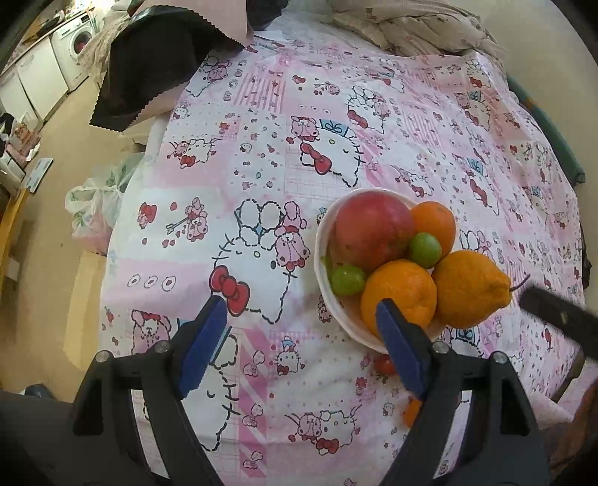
depth of the point at (375, 235) - 197mm
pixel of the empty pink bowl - can't see any empty pink bowl
big red fruit (x, y) - (371, 228)
the pear-shaped orange citrus or the point at (332, 97) in front - the pear-shaped orange citrus
